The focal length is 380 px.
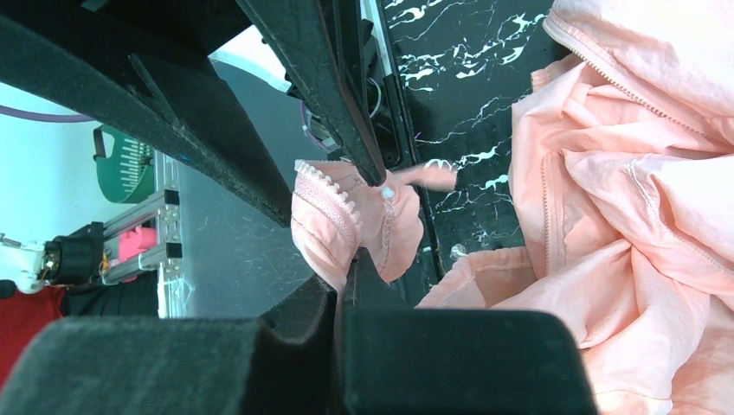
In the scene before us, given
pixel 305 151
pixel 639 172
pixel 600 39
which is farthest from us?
pixel 305 151

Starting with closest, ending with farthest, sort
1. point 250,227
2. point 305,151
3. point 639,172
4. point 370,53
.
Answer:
1. point 639,172
2. point 370,53
3. point 305,151
4. point 250,227

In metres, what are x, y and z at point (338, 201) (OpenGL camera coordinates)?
(-0.009, 0.003, -0.113)

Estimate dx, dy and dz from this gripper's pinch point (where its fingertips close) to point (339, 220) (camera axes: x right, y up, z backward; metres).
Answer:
(0.000, 0.015, 0.038)

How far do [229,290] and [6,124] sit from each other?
1912 mm

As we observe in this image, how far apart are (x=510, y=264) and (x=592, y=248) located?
3.70 inches

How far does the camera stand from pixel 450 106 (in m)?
0.45

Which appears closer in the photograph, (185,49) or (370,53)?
(185,49)

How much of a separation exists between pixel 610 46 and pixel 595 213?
13.5cm

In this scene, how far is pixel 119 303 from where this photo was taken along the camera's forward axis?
816 millimetres

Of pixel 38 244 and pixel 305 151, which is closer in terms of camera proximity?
pixel 305 151

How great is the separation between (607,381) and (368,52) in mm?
462

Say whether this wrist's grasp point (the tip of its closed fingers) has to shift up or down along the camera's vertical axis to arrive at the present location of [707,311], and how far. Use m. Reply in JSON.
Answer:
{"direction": "down", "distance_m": 0.052}

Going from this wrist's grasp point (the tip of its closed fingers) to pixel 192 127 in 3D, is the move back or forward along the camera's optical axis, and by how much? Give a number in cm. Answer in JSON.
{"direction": "back", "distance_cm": 3.9}

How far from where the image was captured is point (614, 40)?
0.29 m

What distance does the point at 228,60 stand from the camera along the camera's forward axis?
38.5 centimetres

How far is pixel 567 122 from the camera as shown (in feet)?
1.02

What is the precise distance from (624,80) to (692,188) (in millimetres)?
108

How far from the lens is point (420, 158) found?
46.3 centimetres

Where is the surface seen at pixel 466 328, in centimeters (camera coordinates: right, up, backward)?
(0.9, -1.0, -3.3)

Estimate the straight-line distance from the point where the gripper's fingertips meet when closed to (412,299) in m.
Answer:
0.32

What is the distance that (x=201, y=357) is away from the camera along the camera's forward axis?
32 mm

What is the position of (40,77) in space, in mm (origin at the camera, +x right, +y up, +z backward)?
(-79, 32, -89)

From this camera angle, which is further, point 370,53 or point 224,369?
point 370,53

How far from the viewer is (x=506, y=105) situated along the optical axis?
413 millimetres

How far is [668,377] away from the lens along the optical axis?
198mm

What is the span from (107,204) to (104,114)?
2321 mm
